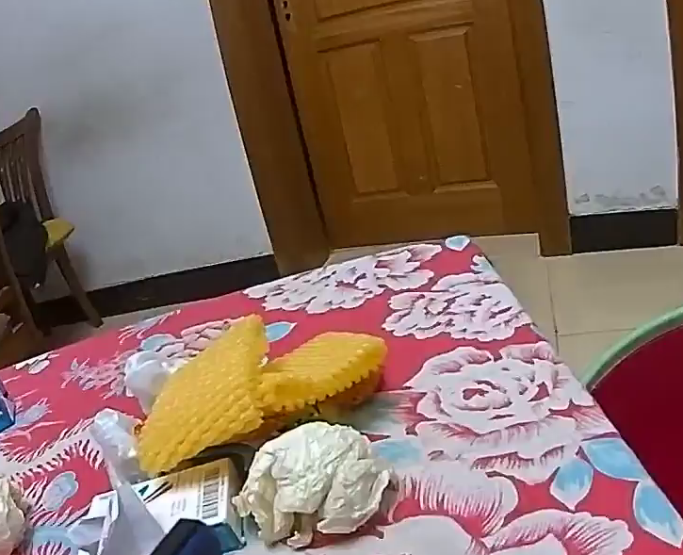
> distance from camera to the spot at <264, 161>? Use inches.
Roughly 74.6 in.
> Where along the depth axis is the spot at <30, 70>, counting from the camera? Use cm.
Roughly 194.3 cm.
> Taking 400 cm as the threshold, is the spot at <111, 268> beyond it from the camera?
Nope.
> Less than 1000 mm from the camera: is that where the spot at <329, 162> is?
Nope.
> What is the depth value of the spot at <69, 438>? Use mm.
Roughly 401 mm.
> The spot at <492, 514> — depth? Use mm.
Roughly 232 mm.
